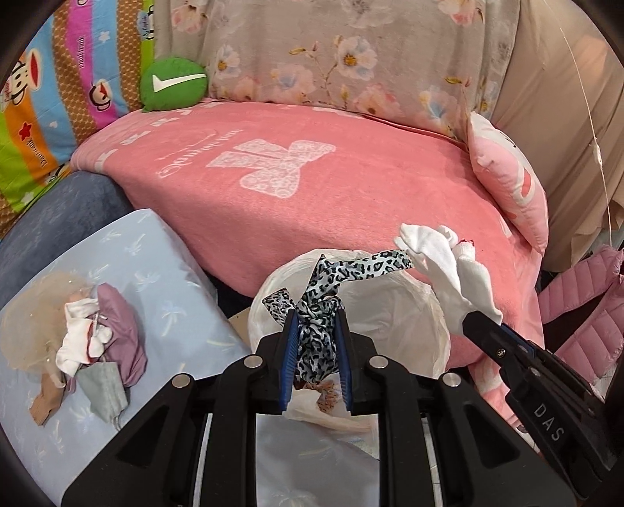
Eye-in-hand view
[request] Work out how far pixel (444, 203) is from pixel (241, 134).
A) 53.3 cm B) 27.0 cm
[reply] A) 53.3 cm
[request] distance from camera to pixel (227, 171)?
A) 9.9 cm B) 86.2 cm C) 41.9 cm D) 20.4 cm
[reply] C) 41.9 cm
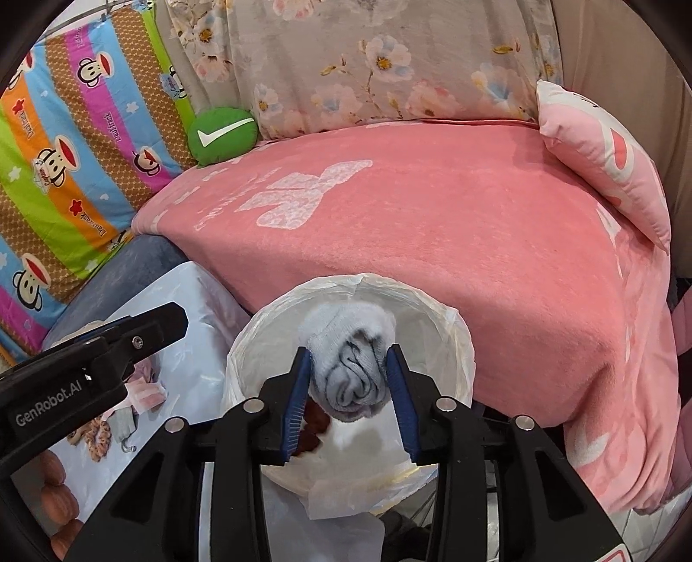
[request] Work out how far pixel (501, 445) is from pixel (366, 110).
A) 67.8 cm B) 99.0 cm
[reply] B) 99.0 cm
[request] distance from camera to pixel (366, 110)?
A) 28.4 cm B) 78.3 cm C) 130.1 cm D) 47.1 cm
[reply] B) 78.3 cm
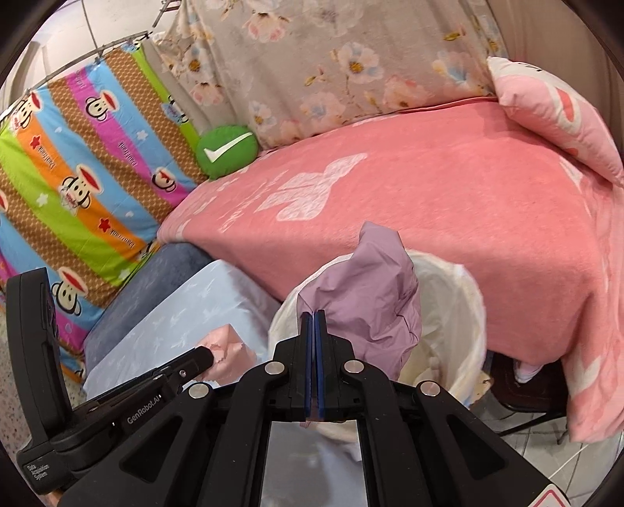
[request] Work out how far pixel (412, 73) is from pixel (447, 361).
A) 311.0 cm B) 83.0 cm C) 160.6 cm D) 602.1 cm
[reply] B) 83.0 cm
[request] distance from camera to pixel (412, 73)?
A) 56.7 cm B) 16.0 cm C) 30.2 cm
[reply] A) 56.7 cm
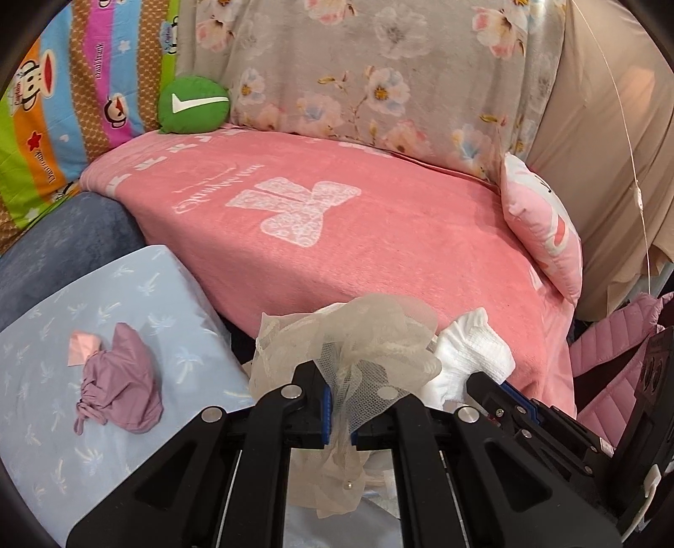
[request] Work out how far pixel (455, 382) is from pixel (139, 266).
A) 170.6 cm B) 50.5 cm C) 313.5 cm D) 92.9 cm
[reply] B) 50.5 cm
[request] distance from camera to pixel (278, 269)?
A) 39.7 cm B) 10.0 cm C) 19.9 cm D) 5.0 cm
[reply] A) 39.7 cm
